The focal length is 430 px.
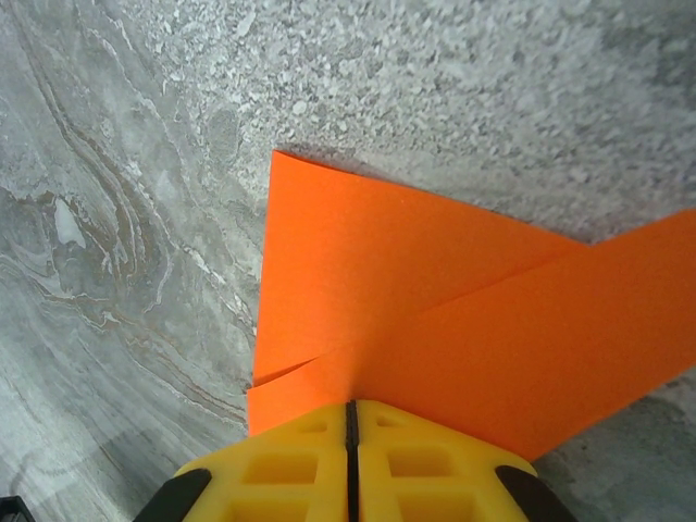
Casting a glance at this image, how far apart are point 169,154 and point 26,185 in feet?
0.330

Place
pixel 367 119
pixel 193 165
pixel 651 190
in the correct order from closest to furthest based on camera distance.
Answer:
1. pixel 651 190
2. pixel 367 119
3. pixel 193 165

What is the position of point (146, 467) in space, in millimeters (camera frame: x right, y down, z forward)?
(-84, 85, 174)

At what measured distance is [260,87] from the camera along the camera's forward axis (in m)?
0.086

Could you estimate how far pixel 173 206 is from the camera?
11.4 cm

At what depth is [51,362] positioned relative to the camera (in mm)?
208

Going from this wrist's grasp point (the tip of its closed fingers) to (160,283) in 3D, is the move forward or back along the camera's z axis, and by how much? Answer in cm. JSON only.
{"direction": "forward", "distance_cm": 3.5}

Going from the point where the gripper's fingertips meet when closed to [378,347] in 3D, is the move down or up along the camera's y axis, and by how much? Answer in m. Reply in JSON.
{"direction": "up", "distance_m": 0.018}

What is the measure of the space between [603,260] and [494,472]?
0.034 meters

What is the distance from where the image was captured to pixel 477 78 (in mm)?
62

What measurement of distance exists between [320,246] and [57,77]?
0.361ft

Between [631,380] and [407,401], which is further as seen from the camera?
[407,401]

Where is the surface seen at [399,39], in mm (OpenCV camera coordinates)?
(8, -35, 67)

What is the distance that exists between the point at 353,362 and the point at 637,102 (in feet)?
0.215

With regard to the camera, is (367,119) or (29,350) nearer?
(367,119)

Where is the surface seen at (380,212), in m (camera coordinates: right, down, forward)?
(0.005, -0.009, 0.077)

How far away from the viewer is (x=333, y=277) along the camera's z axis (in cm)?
8.7

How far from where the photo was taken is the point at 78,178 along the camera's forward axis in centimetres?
14.0

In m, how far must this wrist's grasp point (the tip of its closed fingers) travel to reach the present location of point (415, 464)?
0.024

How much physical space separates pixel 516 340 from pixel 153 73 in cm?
10.2

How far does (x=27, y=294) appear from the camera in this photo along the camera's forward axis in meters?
0.201

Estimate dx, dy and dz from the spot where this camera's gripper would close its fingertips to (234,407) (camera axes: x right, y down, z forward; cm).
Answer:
(-3.5, 0.7, 3.0)

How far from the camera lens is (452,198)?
2.71 inches

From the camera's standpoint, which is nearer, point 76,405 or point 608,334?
point 608,334

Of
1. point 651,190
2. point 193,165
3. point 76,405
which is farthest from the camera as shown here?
point 76,405

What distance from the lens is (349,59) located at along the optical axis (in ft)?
0.238

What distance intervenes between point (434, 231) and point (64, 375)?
0.685 feet
